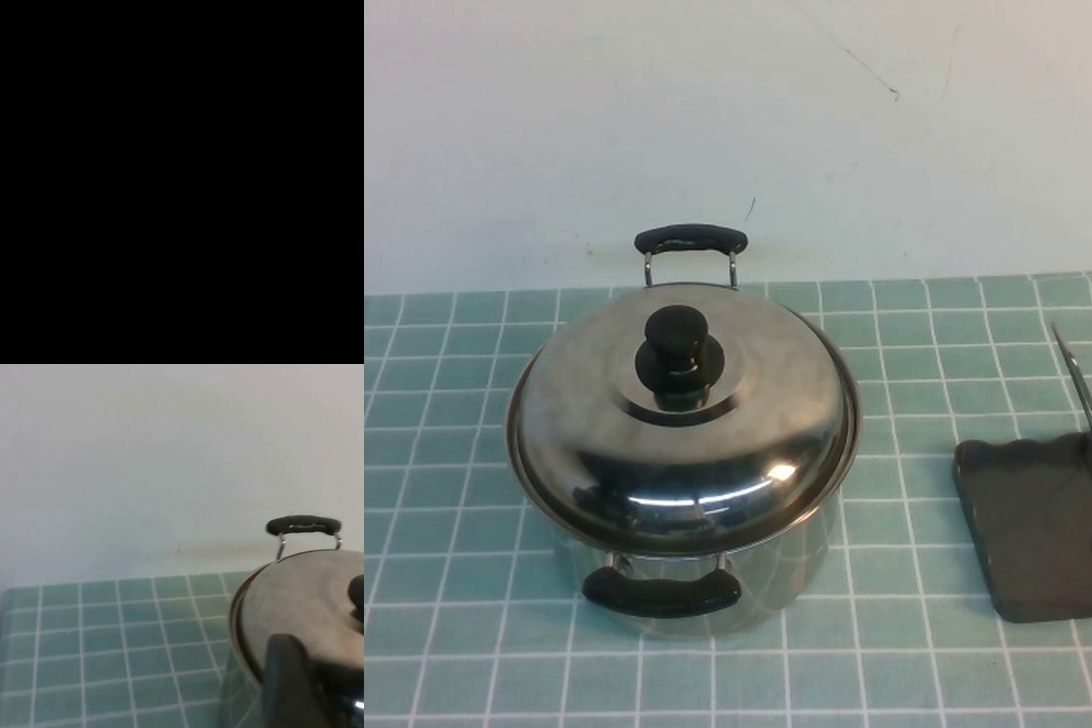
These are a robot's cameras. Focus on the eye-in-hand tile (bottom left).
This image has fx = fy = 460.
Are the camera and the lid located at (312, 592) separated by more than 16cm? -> yes
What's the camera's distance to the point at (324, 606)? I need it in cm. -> approx. 36.5cm
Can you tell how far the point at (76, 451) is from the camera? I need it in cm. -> approx. 52.7cm
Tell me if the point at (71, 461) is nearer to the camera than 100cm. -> yes
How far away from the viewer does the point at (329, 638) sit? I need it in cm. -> approx. 33.5cm
